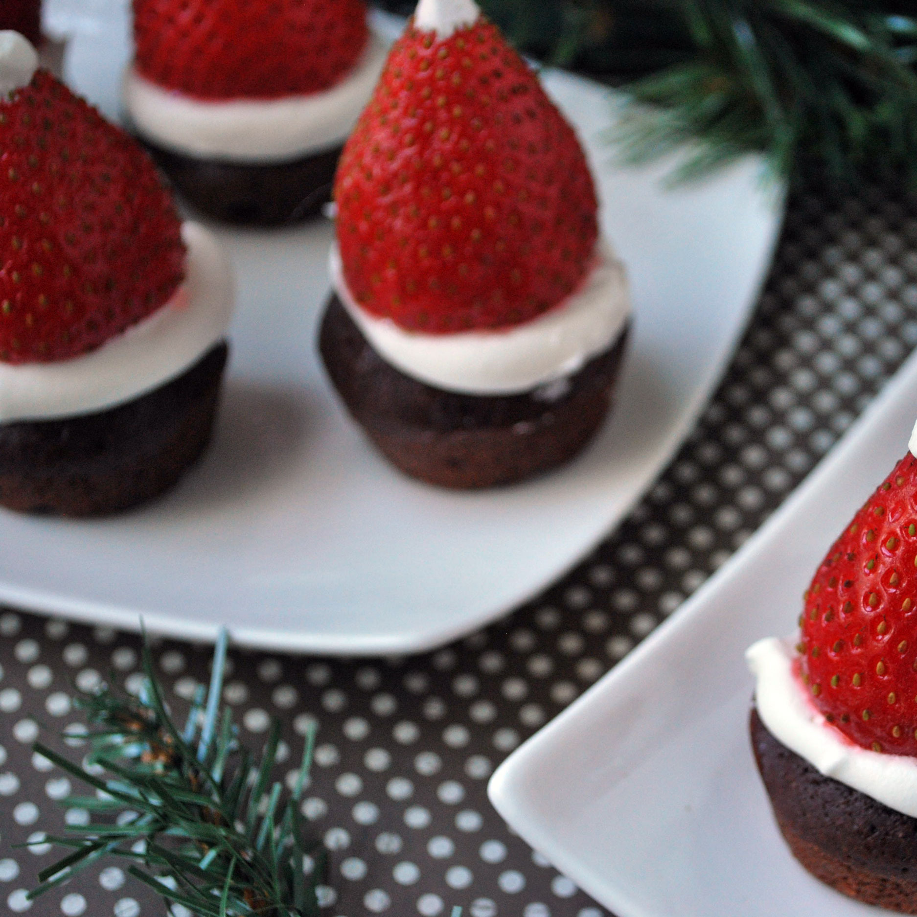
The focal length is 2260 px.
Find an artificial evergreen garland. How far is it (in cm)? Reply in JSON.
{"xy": [188, 803], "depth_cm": 30.0}
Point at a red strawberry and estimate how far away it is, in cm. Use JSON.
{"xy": [463, 189], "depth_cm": 33.3}
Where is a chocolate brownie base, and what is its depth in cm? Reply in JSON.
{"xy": [903, 840], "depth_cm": 29.0}
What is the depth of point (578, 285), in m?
0.354
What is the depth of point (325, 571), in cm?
34.8
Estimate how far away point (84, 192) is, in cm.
32.5
